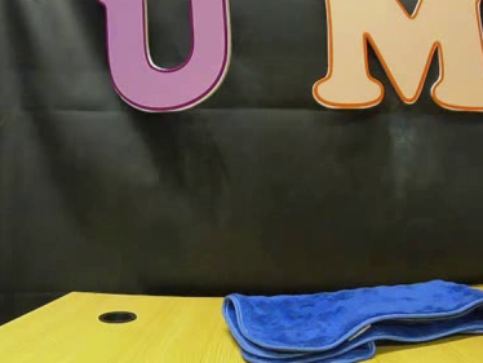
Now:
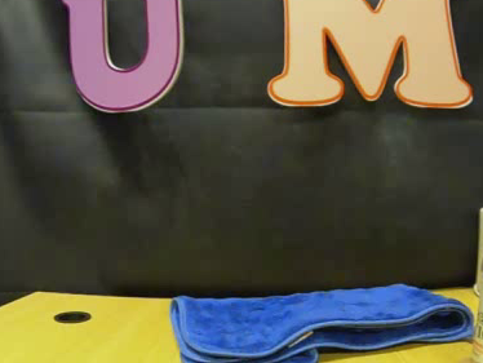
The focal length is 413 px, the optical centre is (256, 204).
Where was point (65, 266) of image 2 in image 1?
[102, 266]
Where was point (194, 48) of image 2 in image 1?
[239, 49]
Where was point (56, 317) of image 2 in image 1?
[100, 317]
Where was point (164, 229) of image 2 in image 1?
[207, 228]
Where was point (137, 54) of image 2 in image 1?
[180, 55]
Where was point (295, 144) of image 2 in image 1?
[336, 145]
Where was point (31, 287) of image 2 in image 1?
[66, 287]
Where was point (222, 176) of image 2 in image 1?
[266, 176]
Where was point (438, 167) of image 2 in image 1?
[471, 168]
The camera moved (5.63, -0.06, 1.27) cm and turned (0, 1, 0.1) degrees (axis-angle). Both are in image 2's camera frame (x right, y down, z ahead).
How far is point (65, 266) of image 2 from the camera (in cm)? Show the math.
In image 1: (102, 266)
Lens distortion: too large to triangulate
Depth ≈ 66.0 cm
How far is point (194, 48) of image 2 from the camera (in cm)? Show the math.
In image 1: (239, 49)
Lens distortion: too large to triangulate
Depth ≈ 62.7 cm
